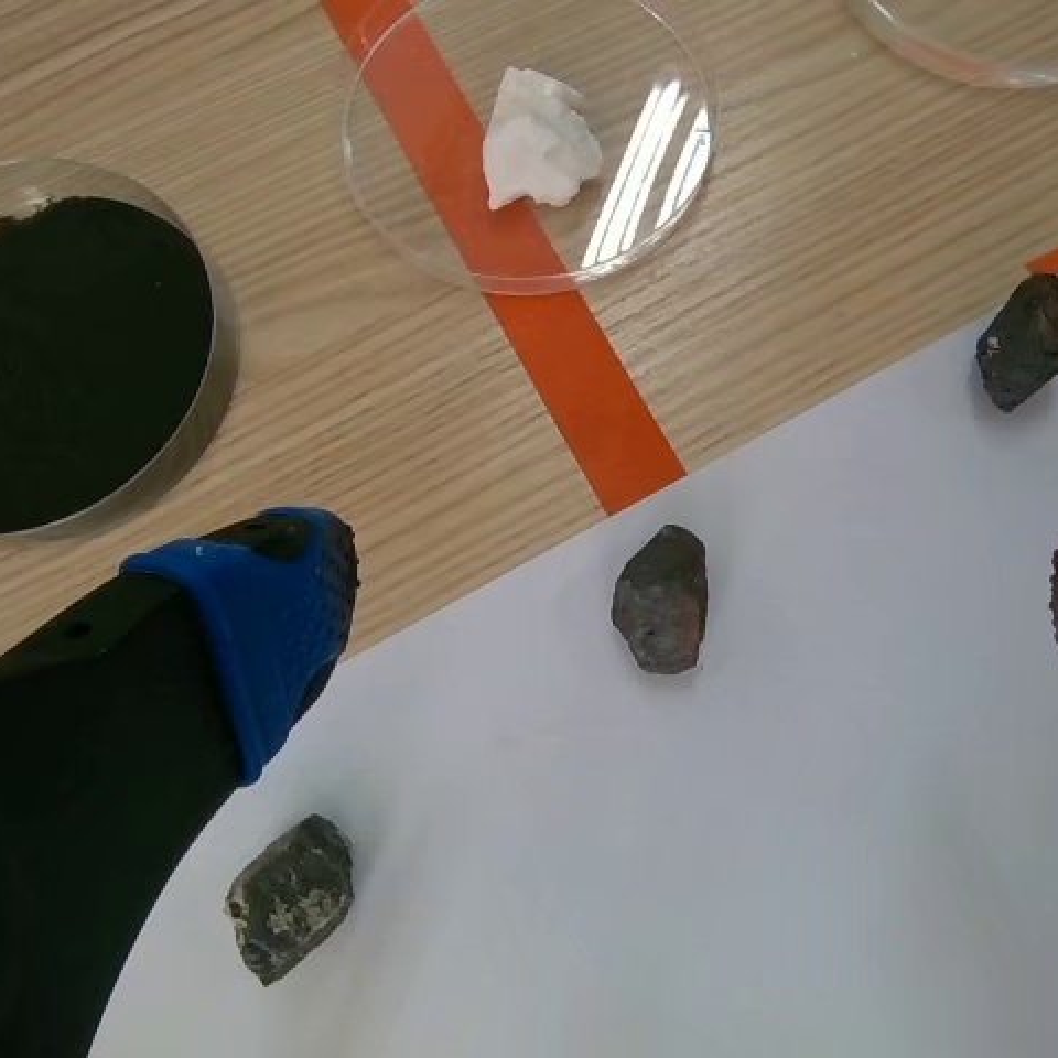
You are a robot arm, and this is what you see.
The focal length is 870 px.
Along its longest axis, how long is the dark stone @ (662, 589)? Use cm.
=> 2.8 centimeters
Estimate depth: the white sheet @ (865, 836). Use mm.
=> 177 millimeters
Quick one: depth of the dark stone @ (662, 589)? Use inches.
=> 6.4 inches
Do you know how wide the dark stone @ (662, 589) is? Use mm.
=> 18 millimeters
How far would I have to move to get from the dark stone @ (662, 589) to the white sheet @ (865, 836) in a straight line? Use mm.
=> 68 millimeters
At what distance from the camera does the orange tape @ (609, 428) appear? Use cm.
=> 19.5 centimeters
